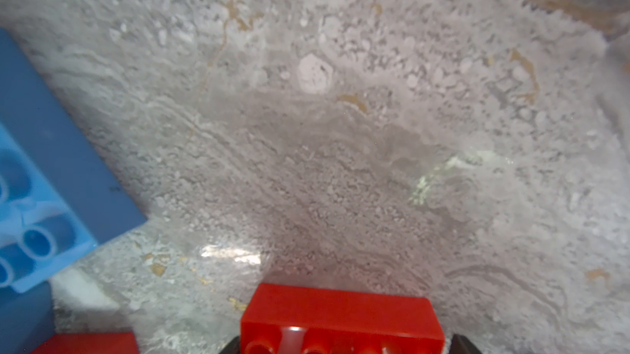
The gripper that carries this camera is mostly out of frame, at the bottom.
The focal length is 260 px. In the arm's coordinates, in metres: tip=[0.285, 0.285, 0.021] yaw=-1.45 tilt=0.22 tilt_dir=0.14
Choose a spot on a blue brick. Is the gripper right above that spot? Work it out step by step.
Blue brick: at (52, 205)
Going straight down, the gripper lands at: (348, 351)
Gap right in the picture ≈ -0.079 m
Gap up in the picture ≈ 0.055 m
Picture right, in the arm's axes = (cos(yaw), sin(yaw)) = (cos(-1.45), sin(-1.45)) = (0.121, -0.993)
Picture up, in the arm's axes = (-sin(yaw), cos(yaw)) = (0.993, 0.121)
Move = gap right × picture right + gap up × picture up = -0.079 × (0.121, -0.993) + 0.055 × (0.993, 0.121) = (0.045, 0.085) m
New position = tip + move = (0.285, 0.285) + (0.045, 0.085) = (0.330, 0.370) m
Distance to move = √(0.045² + 0.085²) = 0.096 m
Lined up (within 0.02 m)? 0.096 ≥ 0.02, so no
